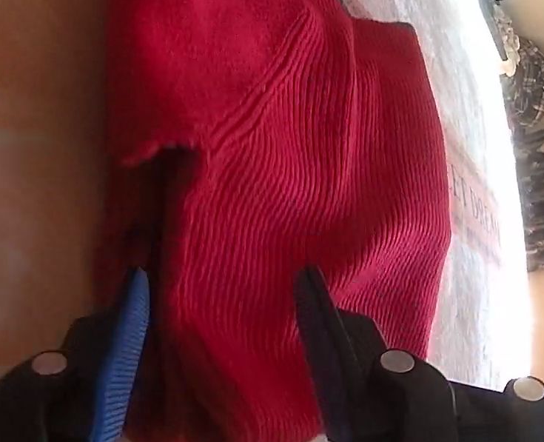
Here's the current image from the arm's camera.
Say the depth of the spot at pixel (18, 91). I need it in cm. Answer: 12.4 centimetres.
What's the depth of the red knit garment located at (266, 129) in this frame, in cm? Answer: 17.2 centimetres.
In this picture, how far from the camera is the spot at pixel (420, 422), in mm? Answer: 69 millimetres.
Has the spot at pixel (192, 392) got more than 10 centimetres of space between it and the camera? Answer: Yes.
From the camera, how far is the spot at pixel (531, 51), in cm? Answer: 205.9 centimetres.
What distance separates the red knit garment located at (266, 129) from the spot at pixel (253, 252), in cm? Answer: 4.8 centimetres.
